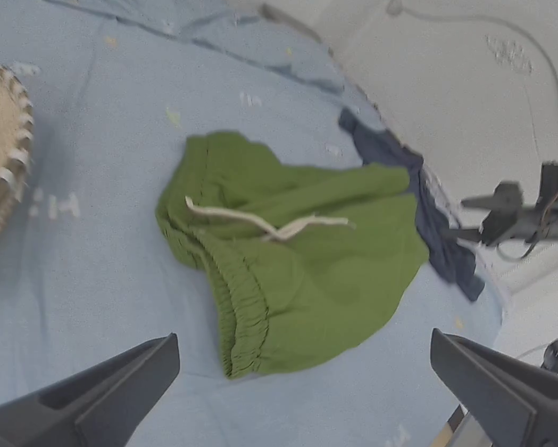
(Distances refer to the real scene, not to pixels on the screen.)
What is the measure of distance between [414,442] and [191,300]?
1.083 feet

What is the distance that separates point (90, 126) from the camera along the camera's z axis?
30.0 centimetres

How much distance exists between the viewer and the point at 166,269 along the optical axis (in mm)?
265

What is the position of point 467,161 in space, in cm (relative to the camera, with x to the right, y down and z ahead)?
(66.9, -21.3, 83.4)

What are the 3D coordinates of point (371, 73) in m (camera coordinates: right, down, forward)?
(0.438, -0.721, 1.166)

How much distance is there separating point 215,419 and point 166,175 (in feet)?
0.88

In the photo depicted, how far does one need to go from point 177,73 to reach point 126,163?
269mm

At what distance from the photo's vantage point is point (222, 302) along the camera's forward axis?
0.22m

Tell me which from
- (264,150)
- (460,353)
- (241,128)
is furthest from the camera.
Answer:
(241,128)

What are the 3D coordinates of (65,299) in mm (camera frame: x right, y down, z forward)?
(-178, 65, 197)

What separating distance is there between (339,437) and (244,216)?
0.26m

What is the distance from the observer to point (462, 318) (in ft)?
1.68

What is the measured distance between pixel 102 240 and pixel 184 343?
0.12m

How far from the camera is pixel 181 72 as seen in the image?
47.4 centimetres

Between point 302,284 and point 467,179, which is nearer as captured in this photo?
point 302,284

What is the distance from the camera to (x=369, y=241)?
436 millimetres

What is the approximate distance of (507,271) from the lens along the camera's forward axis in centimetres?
74.1

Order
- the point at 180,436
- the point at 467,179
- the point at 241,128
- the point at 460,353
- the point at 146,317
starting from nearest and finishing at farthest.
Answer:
the point at 460,353, the point at 180,436, the point at 146,317, the point at 241,128, the point at 467,179

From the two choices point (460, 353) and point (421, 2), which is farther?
point (421, 2)

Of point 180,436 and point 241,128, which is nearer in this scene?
point 180,436

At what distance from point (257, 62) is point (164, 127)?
45.4 centimetres

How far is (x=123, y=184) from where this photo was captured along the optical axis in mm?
286

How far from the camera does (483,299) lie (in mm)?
622
